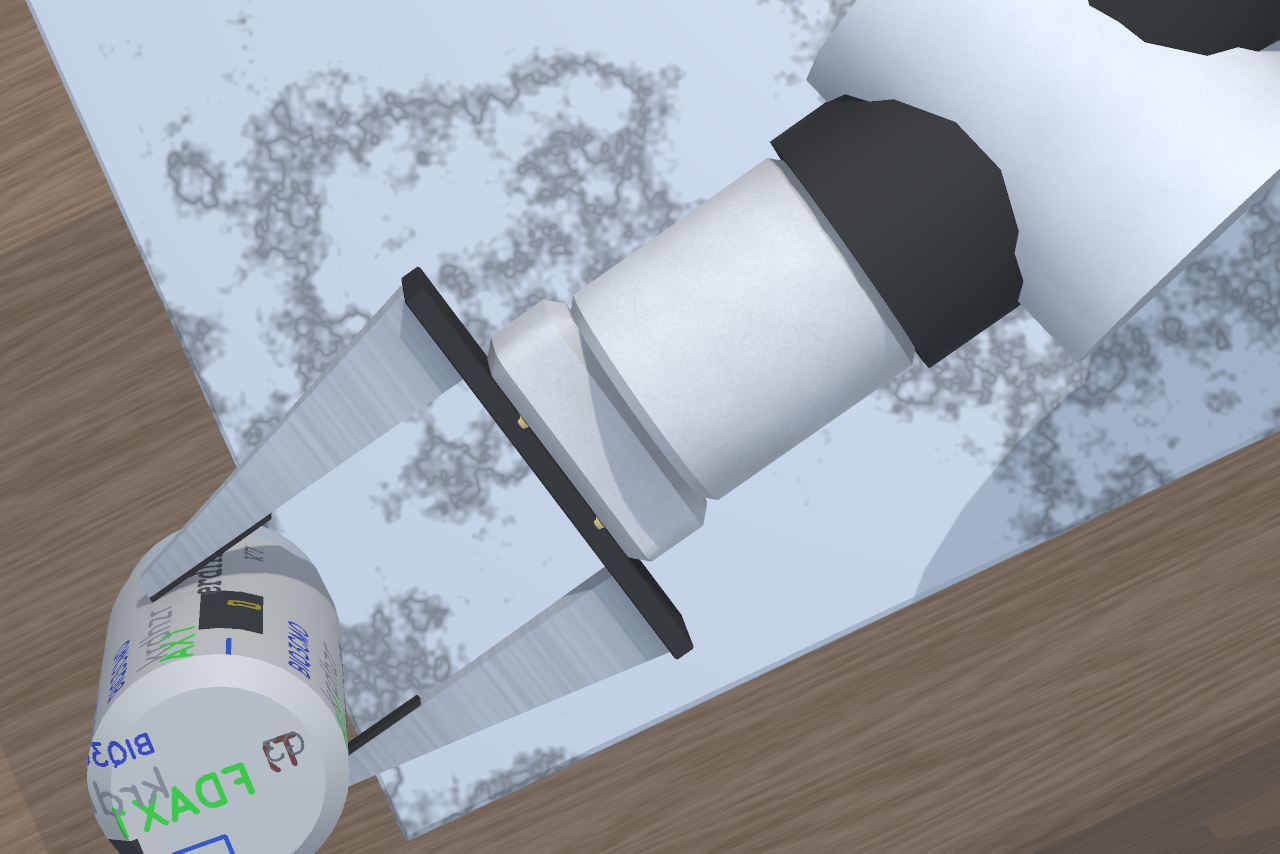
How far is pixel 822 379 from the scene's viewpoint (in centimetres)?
70.4

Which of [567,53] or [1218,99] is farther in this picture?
[567,53]

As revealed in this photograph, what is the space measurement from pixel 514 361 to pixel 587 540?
0.052m

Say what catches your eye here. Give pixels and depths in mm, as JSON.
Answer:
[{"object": "jar", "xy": [222, 709], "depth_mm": 681}]

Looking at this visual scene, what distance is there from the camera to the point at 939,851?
65.86 inches

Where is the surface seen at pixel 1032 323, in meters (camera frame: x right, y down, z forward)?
(0.152, -0.040, 1.093)

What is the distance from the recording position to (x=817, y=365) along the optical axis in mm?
701

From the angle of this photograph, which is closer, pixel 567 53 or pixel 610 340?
pixel 610 340

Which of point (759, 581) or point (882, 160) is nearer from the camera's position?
point (882, 160)

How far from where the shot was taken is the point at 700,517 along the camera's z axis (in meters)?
0.730

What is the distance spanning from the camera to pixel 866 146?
69.5 cm

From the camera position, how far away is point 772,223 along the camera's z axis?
699mm

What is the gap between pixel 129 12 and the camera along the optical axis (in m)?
1.128

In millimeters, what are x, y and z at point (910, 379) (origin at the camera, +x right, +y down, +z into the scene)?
(105, -18, 1094)

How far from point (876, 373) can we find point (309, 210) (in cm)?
45.3

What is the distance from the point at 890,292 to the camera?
2.275ft

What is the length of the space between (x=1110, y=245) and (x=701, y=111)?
447mm
